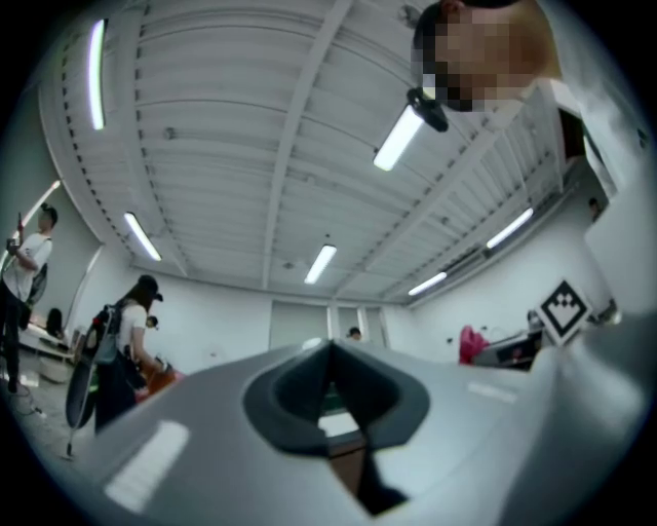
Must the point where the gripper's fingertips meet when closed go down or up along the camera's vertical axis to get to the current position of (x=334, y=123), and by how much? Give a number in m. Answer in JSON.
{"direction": "up", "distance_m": 1.352}

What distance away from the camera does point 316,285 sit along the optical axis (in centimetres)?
391.1

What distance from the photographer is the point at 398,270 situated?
3.548 m

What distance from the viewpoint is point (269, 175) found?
4.936 feet

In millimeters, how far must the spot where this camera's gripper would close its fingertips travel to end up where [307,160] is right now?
1752

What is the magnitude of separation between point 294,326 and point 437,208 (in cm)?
378.0

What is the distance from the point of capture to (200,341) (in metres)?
2.404

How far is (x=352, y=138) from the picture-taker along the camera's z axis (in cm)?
125.0

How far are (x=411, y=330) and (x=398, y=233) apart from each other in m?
4.077

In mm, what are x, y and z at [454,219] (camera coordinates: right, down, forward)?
(2146, -776, 2187)

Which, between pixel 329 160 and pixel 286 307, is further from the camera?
pixel 286 307

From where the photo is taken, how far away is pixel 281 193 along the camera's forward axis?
172.5 cm

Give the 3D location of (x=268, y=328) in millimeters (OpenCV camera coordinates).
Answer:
(-1388, 1450, 3201)

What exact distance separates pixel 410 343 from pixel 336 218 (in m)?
4.713

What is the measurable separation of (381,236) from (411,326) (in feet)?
13.171

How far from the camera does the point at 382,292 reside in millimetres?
4614

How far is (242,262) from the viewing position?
284.9 centimetres

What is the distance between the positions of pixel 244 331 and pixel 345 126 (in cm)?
382.7

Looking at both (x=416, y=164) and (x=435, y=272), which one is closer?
(x=416, y=164)

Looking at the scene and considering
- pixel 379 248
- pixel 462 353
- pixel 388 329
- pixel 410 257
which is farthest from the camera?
pixel 388 329

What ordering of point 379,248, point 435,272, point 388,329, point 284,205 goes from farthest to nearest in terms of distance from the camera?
point 388,329
point 435,272
point 379,248
point 284,205

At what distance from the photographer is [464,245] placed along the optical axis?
2.573 metres

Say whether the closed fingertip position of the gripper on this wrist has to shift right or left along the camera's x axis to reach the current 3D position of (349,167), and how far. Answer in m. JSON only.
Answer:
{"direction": "right", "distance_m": 0.206}

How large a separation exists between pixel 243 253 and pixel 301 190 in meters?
1.663

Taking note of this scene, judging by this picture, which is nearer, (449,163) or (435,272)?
(449,163)

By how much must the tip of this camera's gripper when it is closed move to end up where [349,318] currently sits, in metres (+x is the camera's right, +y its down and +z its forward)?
(0.557, 1.531, 4.174)

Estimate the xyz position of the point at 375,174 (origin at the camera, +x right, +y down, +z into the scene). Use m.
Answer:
(0.518, -1.033, 1.583)
